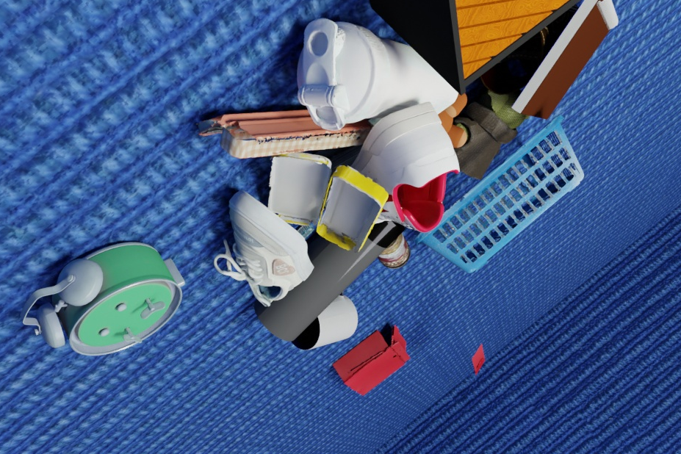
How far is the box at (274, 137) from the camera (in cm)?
68.1
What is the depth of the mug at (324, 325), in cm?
112.1
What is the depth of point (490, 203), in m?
1.00
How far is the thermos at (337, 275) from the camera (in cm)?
97.0
